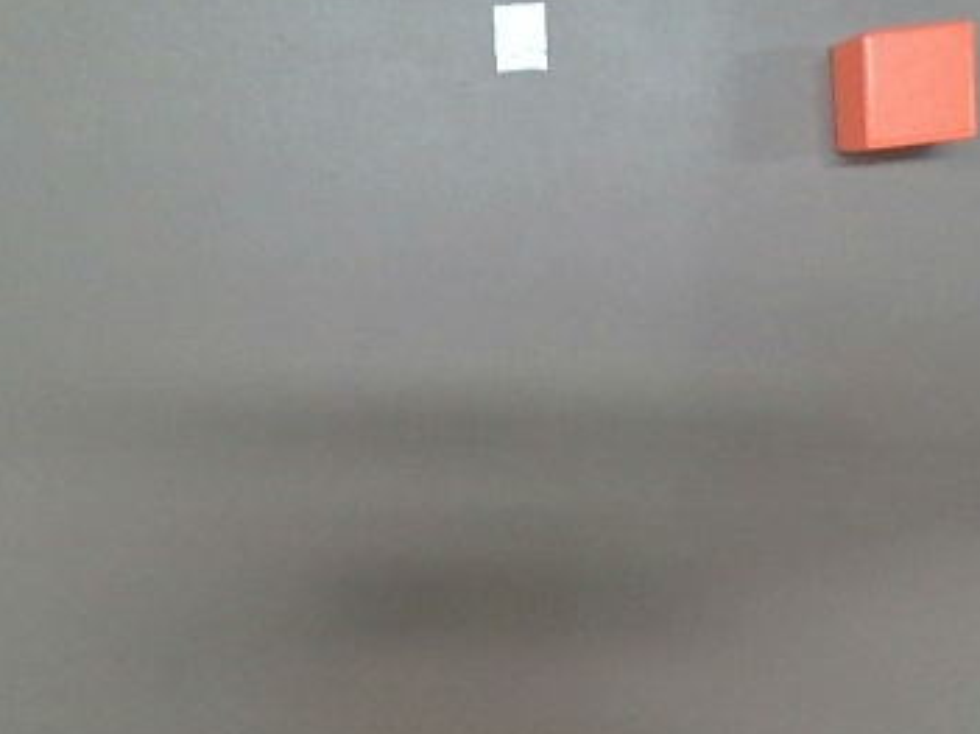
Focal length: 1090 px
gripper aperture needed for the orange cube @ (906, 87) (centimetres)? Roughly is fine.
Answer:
My estimate is 6 cm.
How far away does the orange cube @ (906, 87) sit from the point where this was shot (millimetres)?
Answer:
Around 468 mm.
